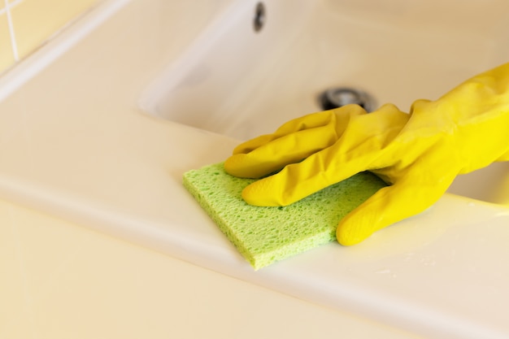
the green sponge at (276, 223) distance from viewpoint = 53 centimeters
range to the sink drain at (346, 98) = 86 centimeters
distance between the green sponge at (276, 223) and the sink drain at (346, 98) = 35 centimeters
